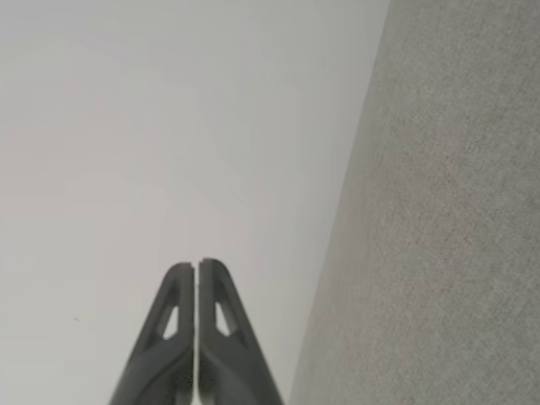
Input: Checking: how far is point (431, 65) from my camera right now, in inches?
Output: Roughly 11.1 in from the viewpoint.
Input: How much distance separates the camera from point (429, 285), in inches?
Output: It's 10.6 in away.
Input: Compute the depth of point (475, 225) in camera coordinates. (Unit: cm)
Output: It's 23.6 cm away.
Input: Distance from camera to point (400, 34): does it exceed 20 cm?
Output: Yes
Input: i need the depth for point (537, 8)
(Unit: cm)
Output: I'd say 20.2 cm.
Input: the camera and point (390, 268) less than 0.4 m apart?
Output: Yes
